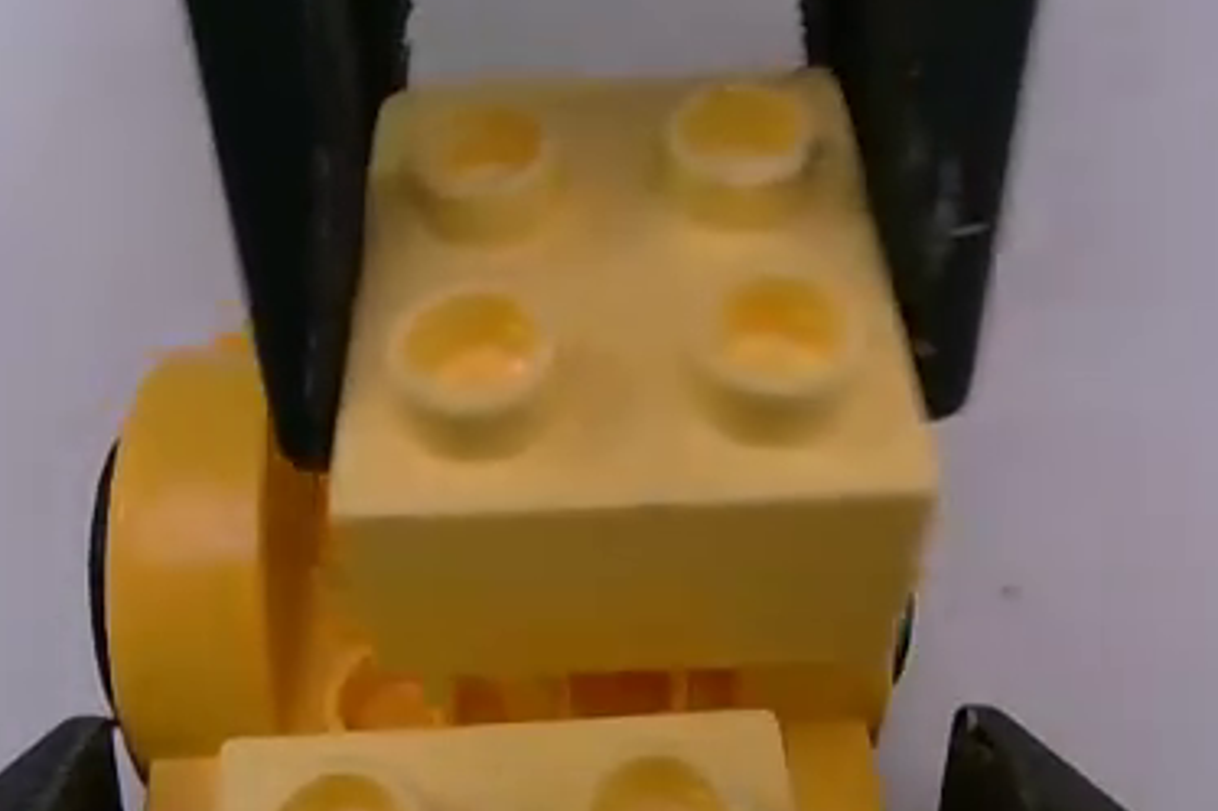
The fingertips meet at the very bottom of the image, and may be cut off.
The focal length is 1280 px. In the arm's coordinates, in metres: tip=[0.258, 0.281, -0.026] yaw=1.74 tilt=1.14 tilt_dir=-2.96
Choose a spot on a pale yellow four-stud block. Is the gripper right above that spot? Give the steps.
Pale yellow four-stud block: pixel (639, 340)
Going straight down, the gripper lands at: (540, 789)
Error right in the image ≈ 0.006 m
Error up in the image ≈ 0.014 m
Image right, in the arm's axes = (cos(yaw), sin(yaw)) = (cos(1.74), sin(1.74)) = (-0.168, 0.986)
Image up, in the arm's axes = (-sin(yaw), cos(yaw)) = (-0.986, -0.168)
Move = error right · image right + error up · image up = 0.006 · (-0.168, 0.986) + 0.014 · (-0.986, -0.168) = (-0.015, 0.004) m
New position = tip + move = (0.258, 0.281) + (-0.015, 0.004) = (0.243, 0.285) m
Length of the move = √((-0.015)² + 0.004²) = 0.016 m
Lined up (within 0.02 m)? 0.016 < 0.02, so yes
